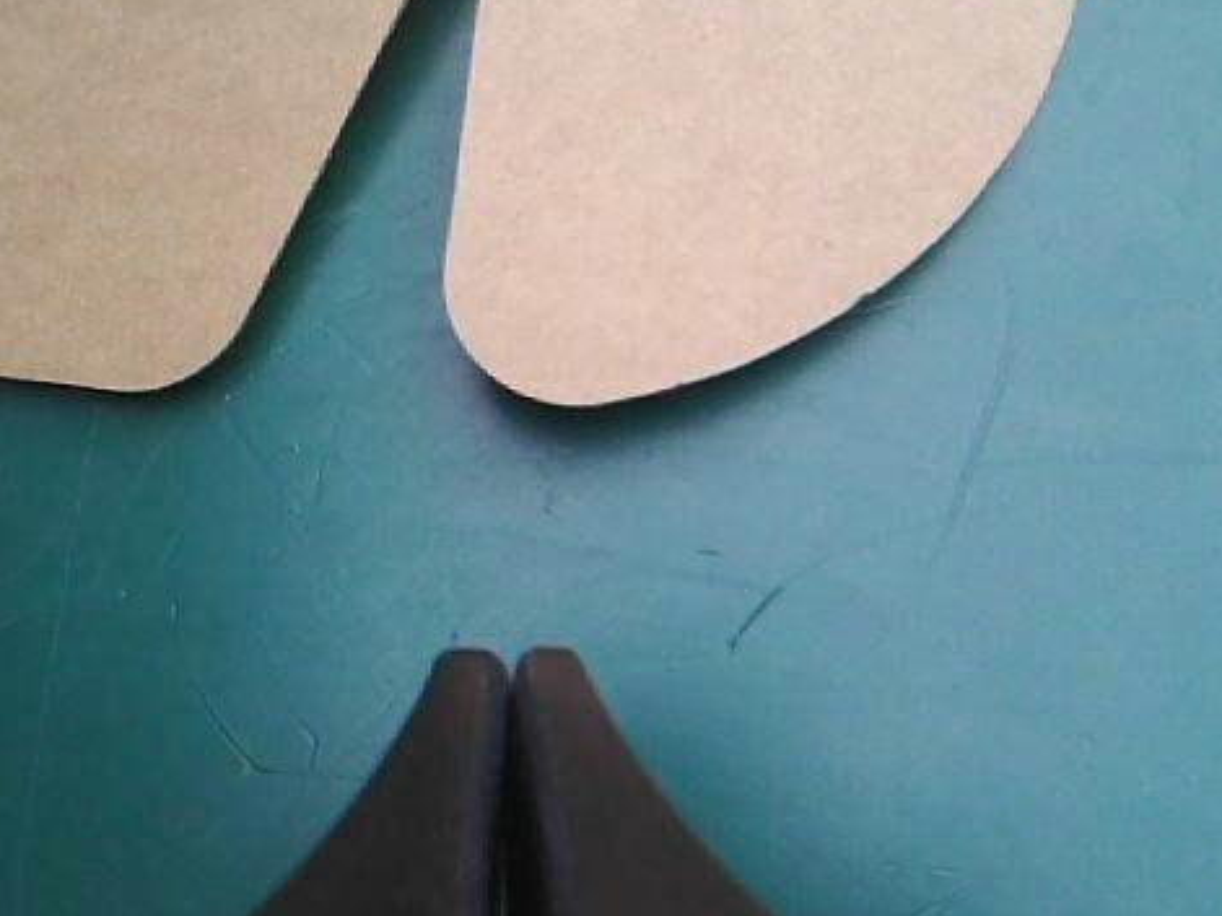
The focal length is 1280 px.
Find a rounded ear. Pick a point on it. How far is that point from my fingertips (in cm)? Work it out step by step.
Where the fingertips would meet: pixel (506, 741), depth ≈ 12.2 cm
Rounded ear: pixel (756, 131), depth ≈ 20.4 cm
Ahead = object depth - fingertip depth = 20.4 - 12.2 = 8.2 cm
Right of the fingertips ≈ 4.0 cm
Down from the fingertips ≈ -7.5 cm
Straight-line distance = √(ahead² + right² + down²) = √(8.2² + 4.0² + (-7.5)²) = 11.8 cm
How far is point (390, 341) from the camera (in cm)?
21.0
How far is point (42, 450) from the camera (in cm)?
21.4
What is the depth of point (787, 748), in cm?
18.5
